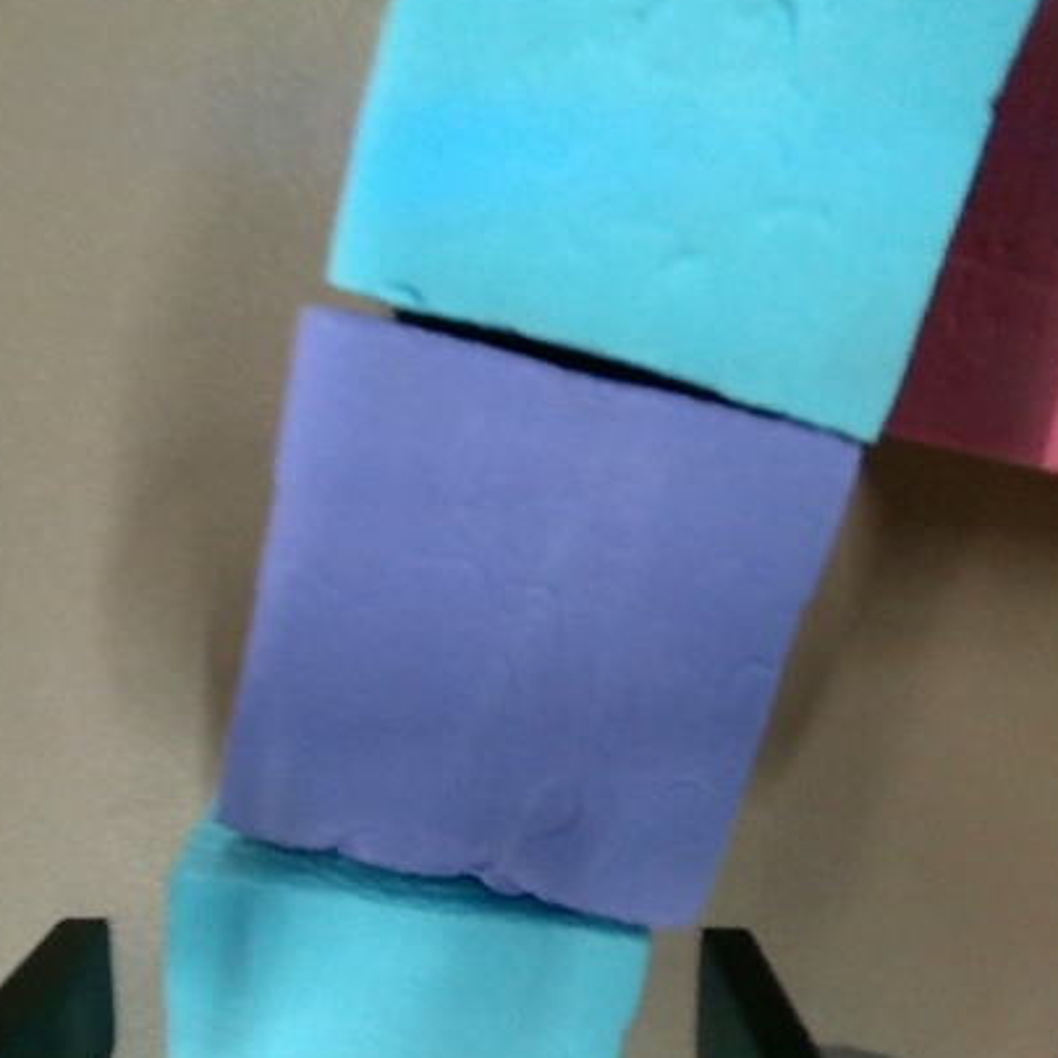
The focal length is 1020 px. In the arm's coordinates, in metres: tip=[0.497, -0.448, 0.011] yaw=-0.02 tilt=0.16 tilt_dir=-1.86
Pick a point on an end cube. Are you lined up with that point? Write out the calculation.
End cube: at (383, 993)
Going straight down, the gripper lands at: (408, 984)
Error right in the picture ~ 0.002 m
Error up in the picture ~ 0.027 m
Picture right, in the arm's axes = (cos(yaw), sin(yaw)) = (cos(-0.02), sin(-0.02)) = (1.000, -0.020)
Picture up, in the arm's axes = (-sin(yaw), cos(yaw)) = (0.020, 1.000)
Move = error right * picture right + error up * picture up = 0.002 * (1.000, -0.020) + 0.027 * (0.020, 1.000) = (0.003, 0.027) m
New position = tip + move = (0.497, -0.448) + (0.003, 0.027) = (0.500, -0.421) m
Length of the move = sqrt(0.003**2 + 0.027**2) = 0.027 m
Lined up (within 0.02 m)? 0.027 >= 0.02, so no
